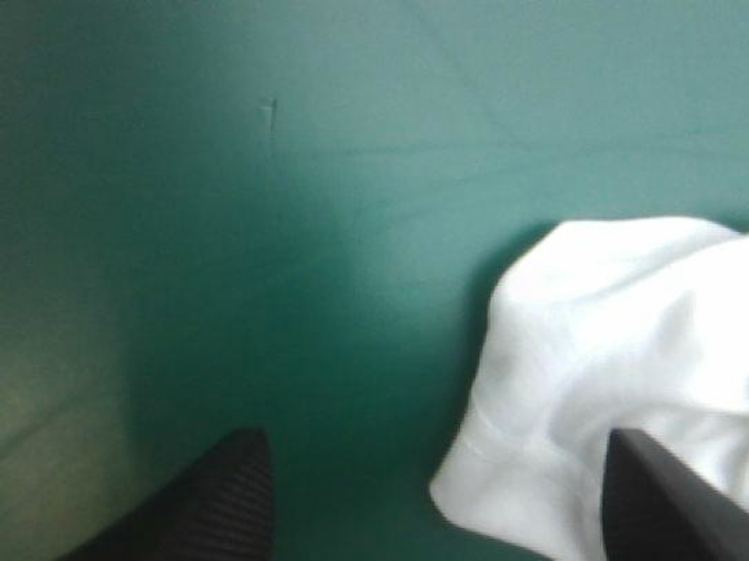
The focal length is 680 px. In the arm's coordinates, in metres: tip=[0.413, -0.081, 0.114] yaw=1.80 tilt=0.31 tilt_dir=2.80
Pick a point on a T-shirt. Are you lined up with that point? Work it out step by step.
T-shirt: pixel (648, 375)
Going straight down, the gripper lands at: (415, 420)
Offset right in the picture: about 0.046 m
Offset up in the picture: about 0.012 m
Picture right, in the arm's axes = (cos(yaw), sin(yaw)) = (cos(1.80), sin(1.80)) = (-0.227, 0.974)
Picture up, in the arm's axes = (-sin(yaw), cos(yaw)) = (-0.974, -0.227)
Move = offset right * picture right + offset up * picture up = 0.046 * (-0.227, 0.974) + 0.012 * (-0.974, -0.227) = (-0.022, 0.042) m
New position = tip + move = (0.413, -0.081) + (-0.022, 0.042) = (0.391, -0.039) m
Length of the move = sqrt((-0.022)^2 + 0.042^2) = 0.047 m
Lined up (within 0.02 m)? 0.047 >= 0.02, so no
